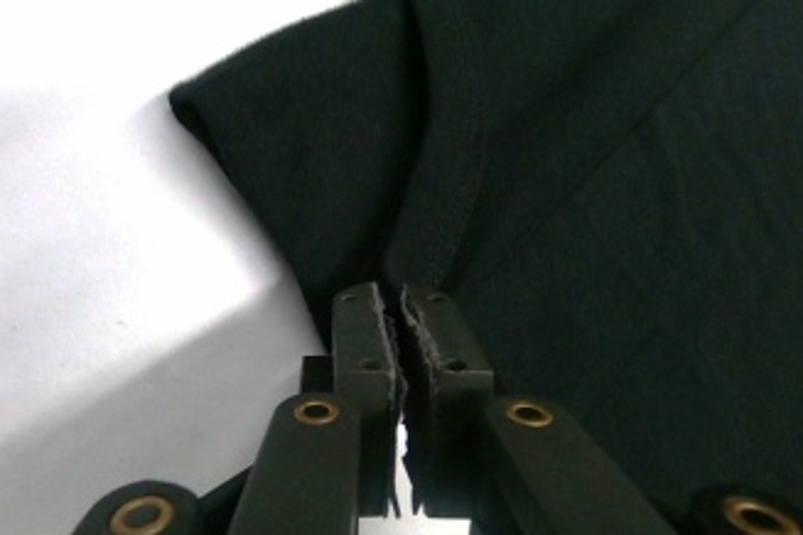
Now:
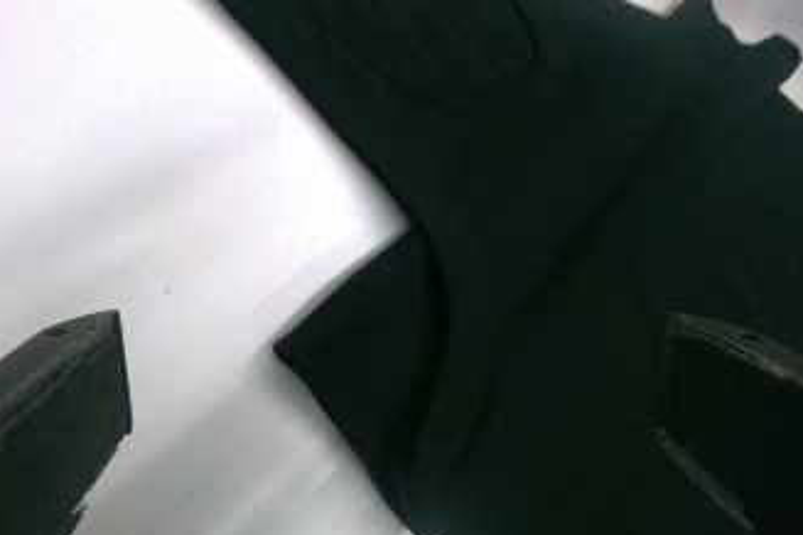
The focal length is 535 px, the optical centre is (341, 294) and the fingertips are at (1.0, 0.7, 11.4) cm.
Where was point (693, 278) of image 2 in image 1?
[705, 144]
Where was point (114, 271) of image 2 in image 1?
out of view
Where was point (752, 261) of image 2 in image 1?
[762, 142]
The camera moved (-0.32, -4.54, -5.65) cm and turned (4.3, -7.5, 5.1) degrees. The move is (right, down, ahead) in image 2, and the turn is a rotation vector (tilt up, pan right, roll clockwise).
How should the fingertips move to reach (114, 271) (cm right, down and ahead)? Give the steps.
In image 1: out of view, so can't triangulate
Depth by eye ≈ 17.4 cm
Right of the camera = (x − centre x) × depth ÷ focal length = (114 − 341) × 17.4 ÷ 535 = -7.4 cm
Down from the camera = (y − centre y) × depth ÷ focal length = (271 − 294) × 17.4 ÷ 535 = -0.7 cm
From the fingertips = (right, down, depth) − fingertips = (-7.4, -0.7, 17.4) − (1.0, 0.7, 11.4) = (-8.4, -1.4, 6.0) cm
Between the fingers? no
